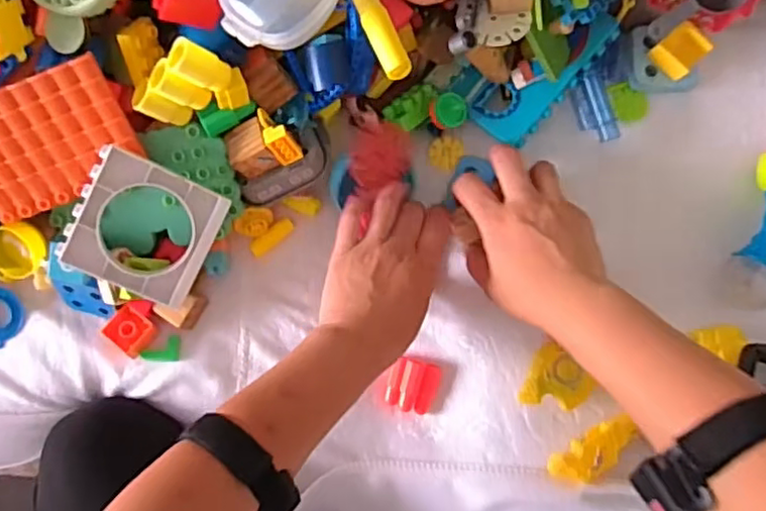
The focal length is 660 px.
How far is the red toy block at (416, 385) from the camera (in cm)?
53.3
